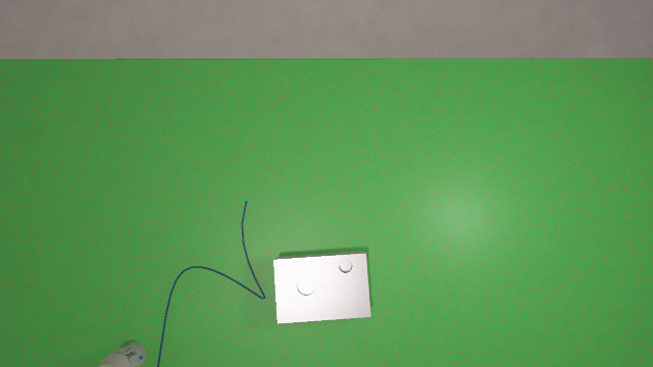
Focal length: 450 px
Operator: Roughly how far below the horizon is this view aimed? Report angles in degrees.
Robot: 85
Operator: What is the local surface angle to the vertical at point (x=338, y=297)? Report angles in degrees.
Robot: 90
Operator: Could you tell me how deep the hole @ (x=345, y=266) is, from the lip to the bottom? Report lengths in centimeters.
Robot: 1.8
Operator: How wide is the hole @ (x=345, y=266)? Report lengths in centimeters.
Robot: 2.3
